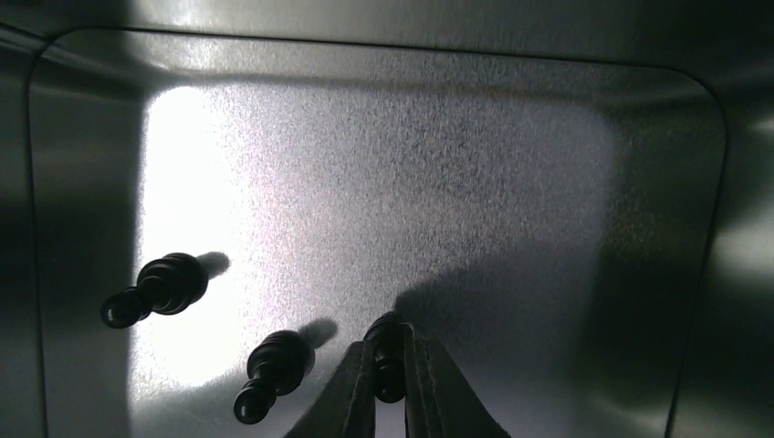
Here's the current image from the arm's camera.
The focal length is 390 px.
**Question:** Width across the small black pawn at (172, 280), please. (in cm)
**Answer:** 1.3 centimetres

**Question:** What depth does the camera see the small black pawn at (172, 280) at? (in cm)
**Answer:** 10.1 centimetres

